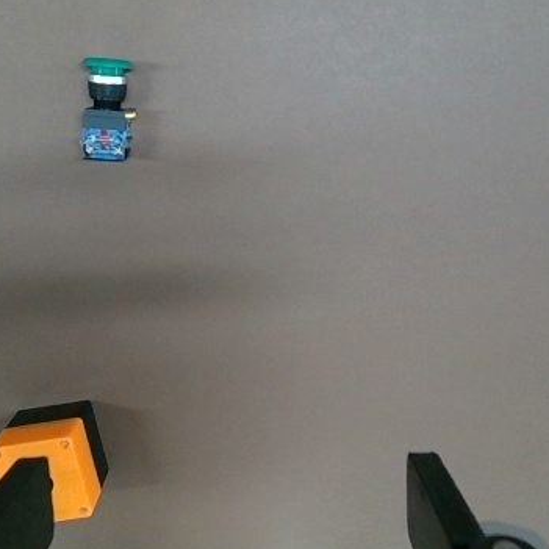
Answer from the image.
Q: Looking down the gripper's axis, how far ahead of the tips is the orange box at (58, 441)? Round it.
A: 0.32 meters.
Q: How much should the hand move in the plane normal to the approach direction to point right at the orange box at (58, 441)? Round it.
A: 0.16 meters to the left, 0.14 meters down.
